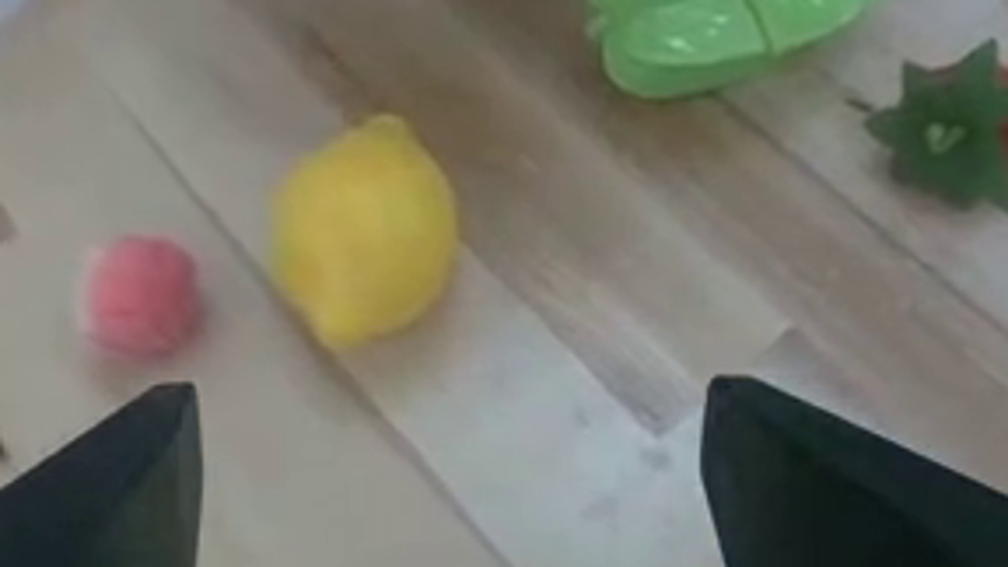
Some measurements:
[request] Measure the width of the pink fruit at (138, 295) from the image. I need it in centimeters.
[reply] My estimate is 2.7 centimeters.
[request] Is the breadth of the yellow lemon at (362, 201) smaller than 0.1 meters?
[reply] Yep
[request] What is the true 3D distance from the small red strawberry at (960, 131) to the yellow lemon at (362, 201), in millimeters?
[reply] My estimate is 136 millimeters.
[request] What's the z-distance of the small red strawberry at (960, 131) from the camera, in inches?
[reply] Somewhere near 10.1 inches.
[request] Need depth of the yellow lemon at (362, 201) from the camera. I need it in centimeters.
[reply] Estimated at 25.2 centimeters.
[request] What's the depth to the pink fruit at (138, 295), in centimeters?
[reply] 26.5 centimeters or so.
